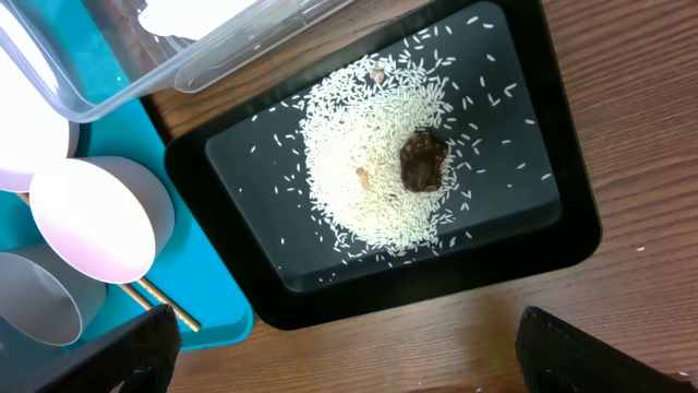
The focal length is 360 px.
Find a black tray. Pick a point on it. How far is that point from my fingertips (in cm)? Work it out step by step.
Where the fingertips would meet: at (345, 325), depth: about 9.5 cm
Black tray: at (529, 223), depth: about 26.7 cm
Ahead = object depth - fingertip depth = 26.7 - 9.5 = 17.2 cm
Right of the fingertips: about 13.9 cm
Down from the fingertips: about -1.3 cm
Total distance = sqrt(ahead^2 + right^2 + down^2) = sqrt(17.2^2 + 13.9^2 + (-1.3)^2) = 22.2 cm
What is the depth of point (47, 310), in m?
0.40
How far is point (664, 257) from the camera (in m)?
0.26
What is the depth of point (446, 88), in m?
0.24
